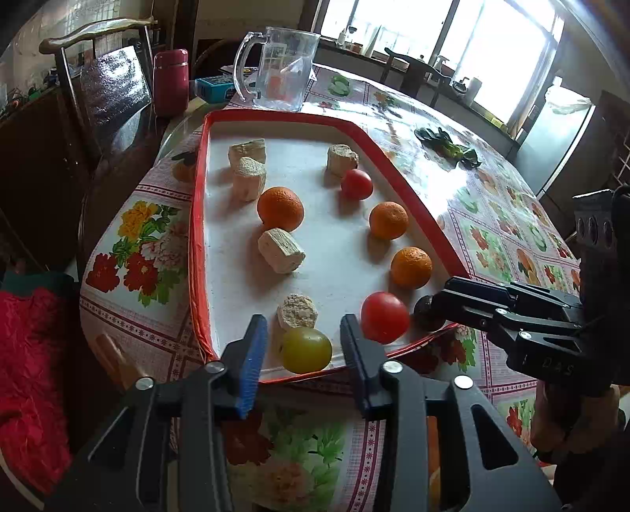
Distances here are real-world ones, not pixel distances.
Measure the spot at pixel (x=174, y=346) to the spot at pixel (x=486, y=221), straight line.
Roughly 17.1 in in a straight line.
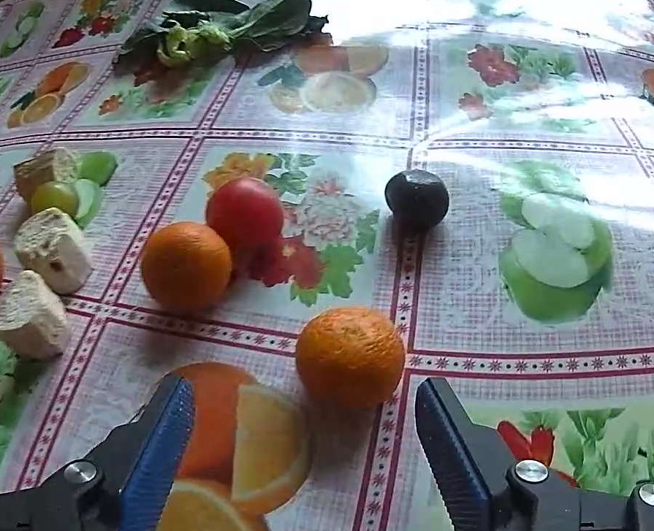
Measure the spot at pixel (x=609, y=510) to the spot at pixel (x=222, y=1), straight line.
Roughly 15.6 in in a straight line.
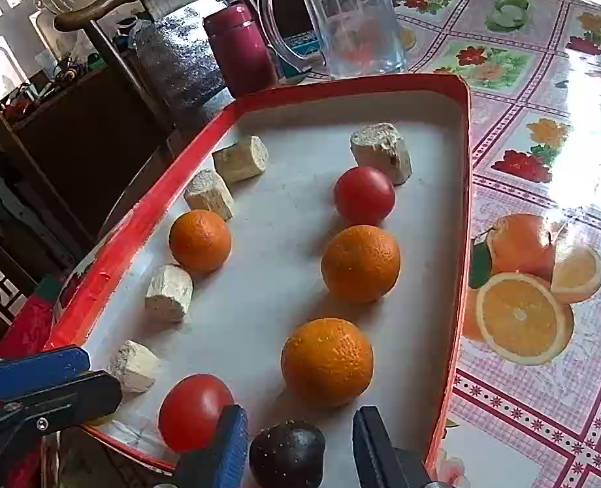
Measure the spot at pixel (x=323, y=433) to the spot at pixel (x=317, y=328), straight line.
Roughly 1.5 in in a straight line.
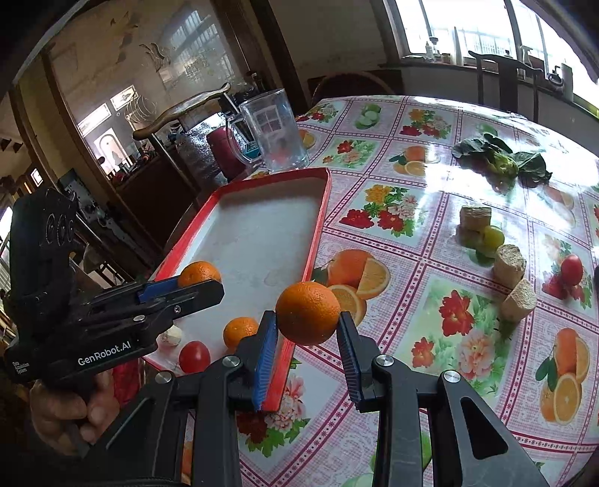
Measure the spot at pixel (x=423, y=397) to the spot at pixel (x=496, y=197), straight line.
Roughly 11.5 in in a straight line.
